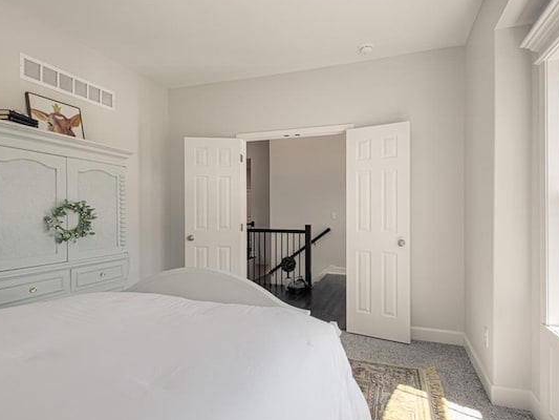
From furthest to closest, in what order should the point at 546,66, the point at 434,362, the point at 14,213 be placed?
the point at 434,362 → the point at 14,213 → the point at 546,66

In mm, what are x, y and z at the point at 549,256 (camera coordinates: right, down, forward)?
(1477, 255, 1649)

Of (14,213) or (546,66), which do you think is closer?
(546,66)

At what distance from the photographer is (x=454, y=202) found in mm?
2825

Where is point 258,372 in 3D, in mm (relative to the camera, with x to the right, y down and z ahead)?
(-56, 444, 849)

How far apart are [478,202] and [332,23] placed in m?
1.83

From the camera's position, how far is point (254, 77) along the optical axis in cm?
357

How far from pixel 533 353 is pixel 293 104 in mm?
2931

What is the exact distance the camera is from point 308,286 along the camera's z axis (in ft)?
15.8

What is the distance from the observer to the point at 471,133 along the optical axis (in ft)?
8.29

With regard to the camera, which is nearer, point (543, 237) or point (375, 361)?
point (543, 237)

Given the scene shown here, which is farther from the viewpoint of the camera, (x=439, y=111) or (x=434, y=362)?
(x=439, y=111)

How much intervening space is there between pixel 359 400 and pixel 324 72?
3.02 m

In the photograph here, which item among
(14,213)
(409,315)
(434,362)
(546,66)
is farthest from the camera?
(409,315)

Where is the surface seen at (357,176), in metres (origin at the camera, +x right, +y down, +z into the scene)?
(0.78, -0.33, 3.09)

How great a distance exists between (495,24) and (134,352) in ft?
8.45

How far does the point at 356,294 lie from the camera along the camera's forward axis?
10.2 ft

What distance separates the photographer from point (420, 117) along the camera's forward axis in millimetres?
2939

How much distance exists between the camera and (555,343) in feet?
5.08

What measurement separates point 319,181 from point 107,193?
4213 millimetres

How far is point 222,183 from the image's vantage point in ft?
11.9

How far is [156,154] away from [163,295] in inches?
103

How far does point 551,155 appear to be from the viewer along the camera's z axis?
165 centimetres
